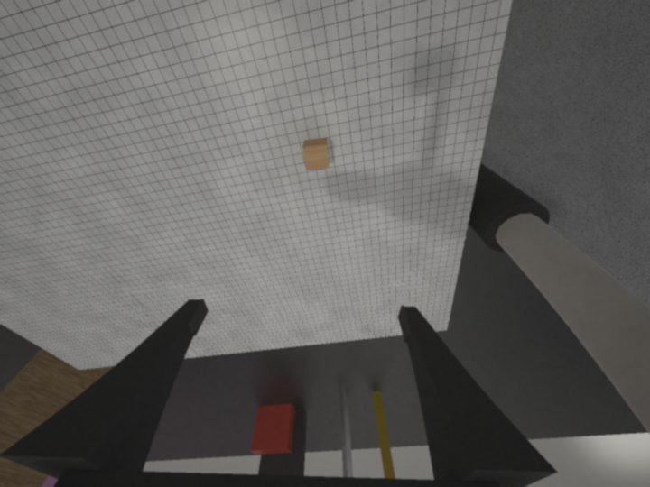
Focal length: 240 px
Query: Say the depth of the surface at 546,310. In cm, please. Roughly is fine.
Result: It's about 159 centimeters away.
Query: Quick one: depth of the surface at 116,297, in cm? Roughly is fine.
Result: About 49 centimeters.
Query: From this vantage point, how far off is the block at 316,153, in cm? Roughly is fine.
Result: 29 centimeters, roughly.
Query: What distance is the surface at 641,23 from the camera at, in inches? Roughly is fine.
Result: It's about 15 inches away.
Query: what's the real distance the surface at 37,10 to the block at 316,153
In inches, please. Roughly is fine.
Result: It comes to 12 inches.
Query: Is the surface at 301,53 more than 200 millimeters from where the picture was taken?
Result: yes
